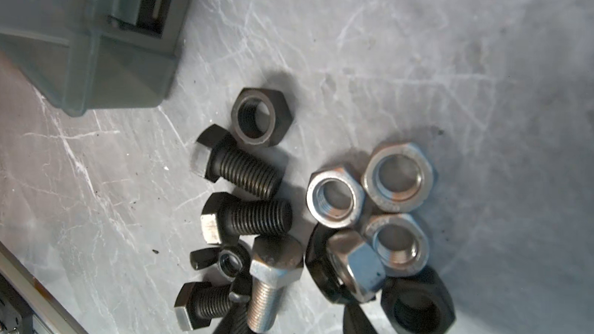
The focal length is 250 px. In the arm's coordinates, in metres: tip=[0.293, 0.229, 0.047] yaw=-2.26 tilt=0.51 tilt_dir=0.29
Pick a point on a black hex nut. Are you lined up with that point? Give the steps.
Black hex nut: pixel (318, 263)
Spot straight below the gripper: (320, 268)
Gap right in the image: about 0.005 m
Gap up in the image: about 0.012 m
Image right, in the arm's axes = (cos(yaw), sin(yaw)) = (cos(-2.26), sin(-2.26)) = (-0.636, -0.772)
Image up, in the arm's axes = (-sin(yaw), cos(yaw)) = (0.772, -0.636)
Move = gap right * image right + gap up * image up = 0.005 * (-0.636, -0.772) + 0.012 * (0.772, -0.636) = (0.006, -0.011) m
Goal = tip + move = (0.293, 0.229) + (0.006, -0.011) = (0.299, 0.218) m
Length of the move = sqrt(0.006^2 + (-0.011)^2) = 0.013 m
Lined up (within 0.02 m)? 0.013 < 0.02, so yes
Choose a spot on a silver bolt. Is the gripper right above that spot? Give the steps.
Silver bolt: pixel (276, 261)
Spot straight below the gripper: (320, 268)
Gap right in the image: about -0.013 m
Gap up in the image: about 0.011 m
Image right, in the arm's axes = (cos(yaw), sin(yaw)) = (cos(-2.26), sin(-2.26)) = (-0.636, -0.772)
Image up, in the arm's axes = (-sin(yaw), cos(yaw)) = (0.772, -0.636)
Move = gap right * image right + gap up * image up = -0.013 * (-0.636, -0.772) + 0.011 * (0.772, -0.636) = (0.017, 0.003) m
Goal = tip + move = (0.293, 0.229) + (0.017, 0.003) = (0.310, 0.232) m
Length of the move = sqrt(0.017^2 + 0.003^2) = 0.017 m
Lined up (within 0.02 m)? 0.017 < 0.02, so yes
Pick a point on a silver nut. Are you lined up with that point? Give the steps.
Silver nut: pixel (402, 201)
Spot straight below the gripper: (320, 268)
Gap right in the image: about 0.035 m
Gap up in the image: about 0.041 m
Image right, in the arm's axes = (cos(yaw), sin(yaw)) = (cos(-2.26), sin(-2.26)) = (-0.636, -0.772)
Image up, in the arm's axes = (-sin(yaw), cos(yaw)) = (0.772, -0.636)
Move = gap right * image right + gap up * image up = 0.035 * (-0.636, -0.772) + 0.041 * (0.772, -0.636) = (0.009, -0.053) m
Goal = tip + move = (0.293, 0.229) + (0.009, -0.053) = (0.302, 0.176) m
Length of the move = sqrt(0.009^2 + (-0.053)^2) = 0.054 m
Lined up (within 0.02 m)? 0.054 >= 0.02, so no
